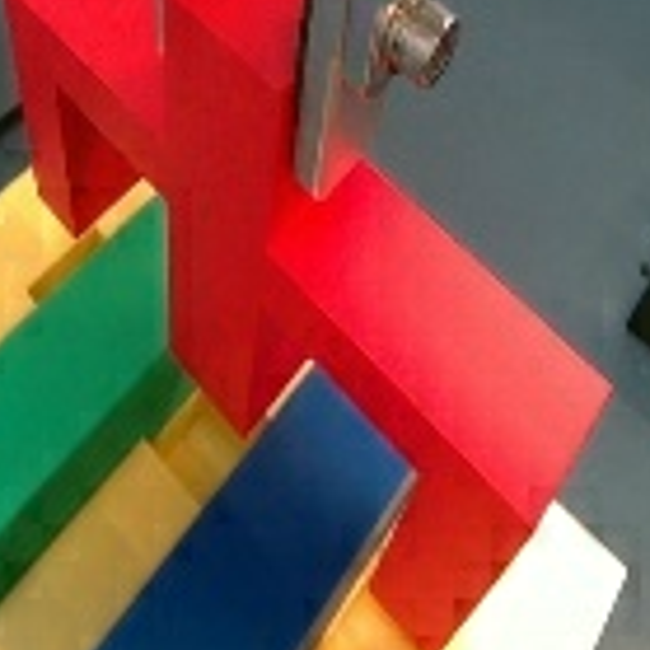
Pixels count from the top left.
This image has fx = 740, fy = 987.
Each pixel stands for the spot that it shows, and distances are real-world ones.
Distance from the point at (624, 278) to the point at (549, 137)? 72 millimetres
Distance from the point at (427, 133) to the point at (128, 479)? 233 millimetres
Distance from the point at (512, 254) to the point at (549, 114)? 86 millimetres
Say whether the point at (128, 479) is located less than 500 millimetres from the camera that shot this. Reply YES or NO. YES
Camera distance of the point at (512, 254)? 367 millimetres
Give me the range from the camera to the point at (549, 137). 408 millimetres
